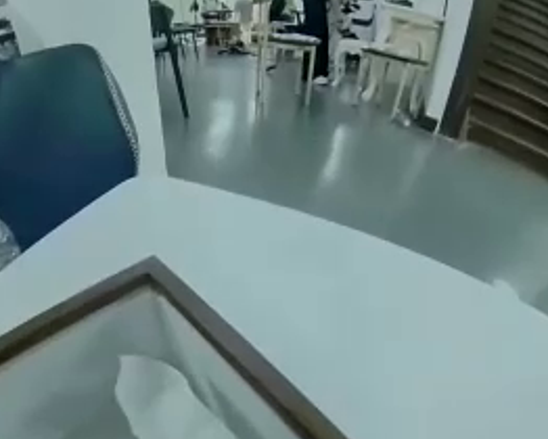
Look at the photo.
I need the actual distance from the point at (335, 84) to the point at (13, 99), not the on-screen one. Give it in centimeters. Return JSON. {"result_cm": 309.4}
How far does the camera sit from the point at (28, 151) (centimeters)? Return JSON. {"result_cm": 55.6}
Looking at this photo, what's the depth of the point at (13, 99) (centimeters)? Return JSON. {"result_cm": 53.3}
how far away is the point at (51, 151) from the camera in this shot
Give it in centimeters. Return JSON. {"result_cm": 57.2}
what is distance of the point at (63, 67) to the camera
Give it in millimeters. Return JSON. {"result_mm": 560}
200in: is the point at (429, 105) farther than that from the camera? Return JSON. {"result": false}
